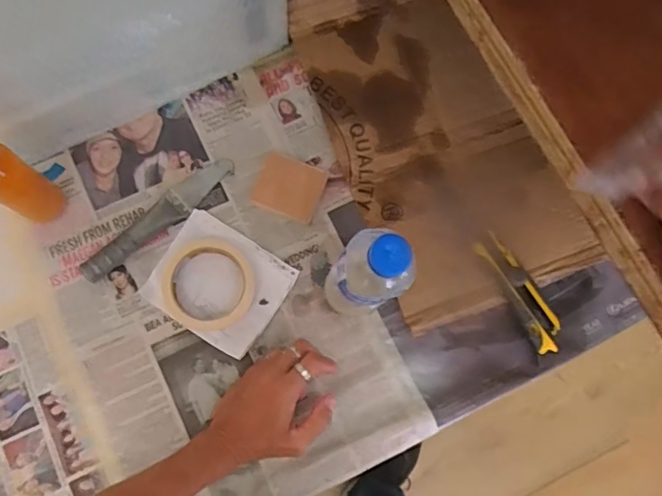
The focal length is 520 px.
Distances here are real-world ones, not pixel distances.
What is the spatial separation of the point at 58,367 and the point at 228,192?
0.267 meters

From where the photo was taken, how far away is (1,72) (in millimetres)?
460

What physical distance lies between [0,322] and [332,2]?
52.9 cm

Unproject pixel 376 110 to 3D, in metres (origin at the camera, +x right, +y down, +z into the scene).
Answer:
(0.053, -0.163, 0.627)

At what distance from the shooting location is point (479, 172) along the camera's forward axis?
0.637 meters

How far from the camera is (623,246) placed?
385 millimetres

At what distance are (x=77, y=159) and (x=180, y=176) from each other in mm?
127

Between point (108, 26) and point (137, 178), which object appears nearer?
point (108, 26)

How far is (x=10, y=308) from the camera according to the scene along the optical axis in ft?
1.798

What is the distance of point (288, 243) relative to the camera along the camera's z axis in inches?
23.24

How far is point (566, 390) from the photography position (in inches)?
53.10

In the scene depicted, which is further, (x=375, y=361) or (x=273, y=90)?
(x=273, y=90)

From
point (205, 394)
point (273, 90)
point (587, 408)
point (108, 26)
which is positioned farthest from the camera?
point (587, 408)

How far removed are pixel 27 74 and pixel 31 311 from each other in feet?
0.822

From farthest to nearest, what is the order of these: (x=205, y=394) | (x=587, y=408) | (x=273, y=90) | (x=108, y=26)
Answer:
(x=587, y=408) → (x=273, y=90) → (x=205, y=394) → (x=108, y=26)

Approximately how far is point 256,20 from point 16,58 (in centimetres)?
25.2

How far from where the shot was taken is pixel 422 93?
0.641 metres

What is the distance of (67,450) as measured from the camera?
51.7 centimetres

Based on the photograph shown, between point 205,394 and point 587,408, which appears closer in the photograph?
point 205,394

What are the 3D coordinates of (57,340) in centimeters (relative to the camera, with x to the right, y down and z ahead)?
(-29.7, 10.0, 54.3)

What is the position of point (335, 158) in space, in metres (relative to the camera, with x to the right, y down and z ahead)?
(0.004, -0.106, 0.617)

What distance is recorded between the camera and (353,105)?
624 mm

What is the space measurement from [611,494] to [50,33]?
1.529 meters
